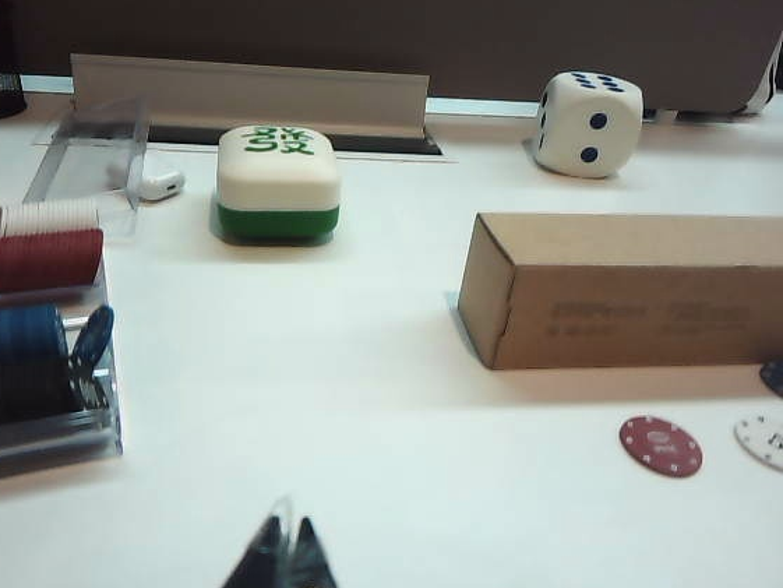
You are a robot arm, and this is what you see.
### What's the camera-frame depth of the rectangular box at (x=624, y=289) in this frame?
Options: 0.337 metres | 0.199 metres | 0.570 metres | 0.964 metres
0.337 metres

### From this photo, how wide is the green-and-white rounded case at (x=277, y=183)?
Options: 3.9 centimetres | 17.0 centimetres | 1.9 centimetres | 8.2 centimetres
8.2 centimetres

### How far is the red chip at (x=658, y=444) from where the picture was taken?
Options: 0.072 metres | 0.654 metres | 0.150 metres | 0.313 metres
0.313 metres

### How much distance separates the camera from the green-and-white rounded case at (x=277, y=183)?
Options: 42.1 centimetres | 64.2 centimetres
42.1 centimetres

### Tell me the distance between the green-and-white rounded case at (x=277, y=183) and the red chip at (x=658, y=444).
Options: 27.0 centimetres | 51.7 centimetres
27.0 centimetres

